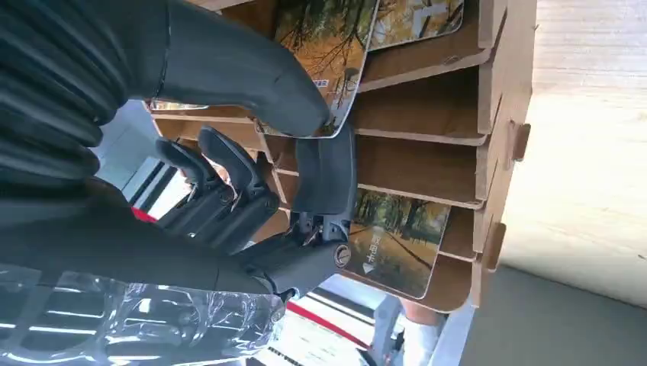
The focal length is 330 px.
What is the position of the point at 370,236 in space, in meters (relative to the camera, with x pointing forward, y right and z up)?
(0.165, 0.023, -0.026)

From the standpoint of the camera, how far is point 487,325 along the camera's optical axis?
13.43 inches

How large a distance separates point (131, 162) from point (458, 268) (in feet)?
11.567

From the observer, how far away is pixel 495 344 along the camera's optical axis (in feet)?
1.073

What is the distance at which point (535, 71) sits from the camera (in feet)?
0.569

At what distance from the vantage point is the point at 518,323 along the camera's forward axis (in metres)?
0.339

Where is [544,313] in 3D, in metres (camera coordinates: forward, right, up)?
(0.344, 0.232, -0.134)

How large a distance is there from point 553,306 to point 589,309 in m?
0.033

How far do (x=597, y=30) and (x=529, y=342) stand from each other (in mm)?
300

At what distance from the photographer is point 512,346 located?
0.324 metres

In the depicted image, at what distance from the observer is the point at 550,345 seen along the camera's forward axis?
32.0 cm

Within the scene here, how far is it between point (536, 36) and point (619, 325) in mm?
329

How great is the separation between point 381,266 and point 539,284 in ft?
1.004

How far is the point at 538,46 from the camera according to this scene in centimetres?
16.1

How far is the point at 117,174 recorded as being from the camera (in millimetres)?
3094

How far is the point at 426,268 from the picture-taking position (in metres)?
0.148

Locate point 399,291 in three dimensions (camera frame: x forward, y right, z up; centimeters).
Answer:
(15.2, 3.5, -4.9)
